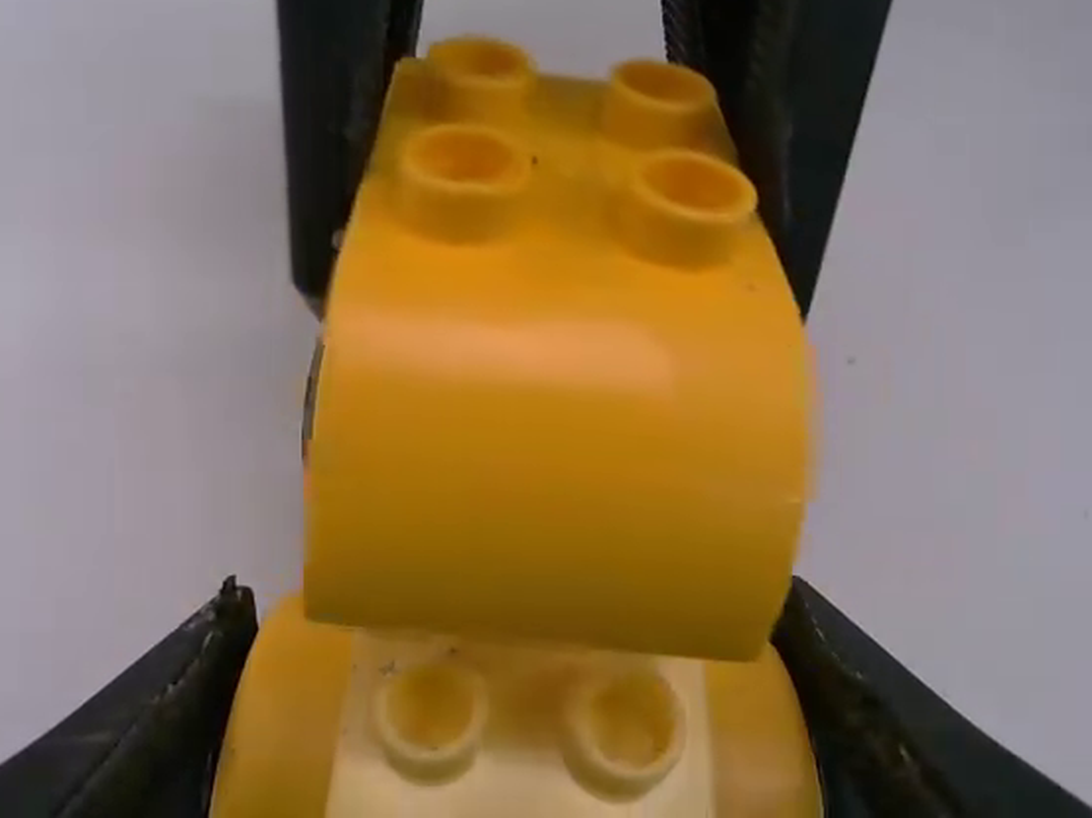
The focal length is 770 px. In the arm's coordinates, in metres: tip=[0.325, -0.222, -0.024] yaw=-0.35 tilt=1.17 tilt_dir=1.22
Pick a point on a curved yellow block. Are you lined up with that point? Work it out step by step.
Curved yellow block: at (558, 464)
Spot straight below the gripper: (481, 631)
Error right in the image: about 0.005 m
Error up in the image: about -0.008 m, ignoring height (the point only appears above the landing spot because of the viewpoint)
Image right, in the arm's axes = (cos(yaw), sin(yaw)) = (cos(-0.35), sin(-0.35)) = (0.939, -0.343)
Image up, in the arm's axes = (-sin(yaw), cos(yaw)) = (0.343, 0.939)
Move = error right * image right + error up * image up = 0.005 * (0.939, -0.343) + (-0.008) * (0.343, 0.939) = (0.002, -0.009) m
Target = tip + move = (0.325, -0.222) + (0.002, -0.009) = (0.327, -0.231) m
Length of the move = sqrt(0.002^2 + (-0.009)^2) = 0.009 m
Lined up (within 0.02 m)? 0.009 < 0.02, so yes
